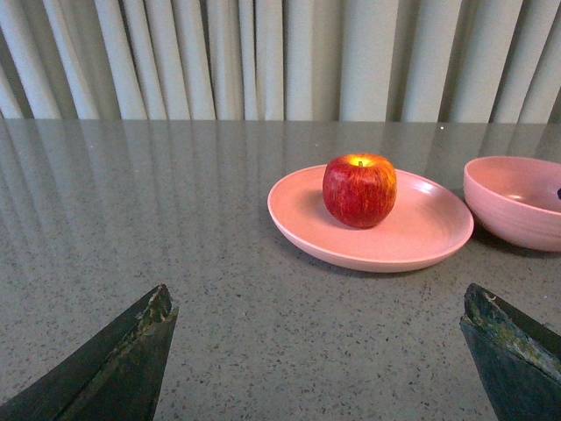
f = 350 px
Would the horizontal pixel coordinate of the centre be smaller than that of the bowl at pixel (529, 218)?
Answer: Yes
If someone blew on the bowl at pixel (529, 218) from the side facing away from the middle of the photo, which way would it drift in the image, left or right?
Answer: Left
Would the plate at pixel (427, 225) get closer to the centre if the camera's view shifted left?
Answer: No
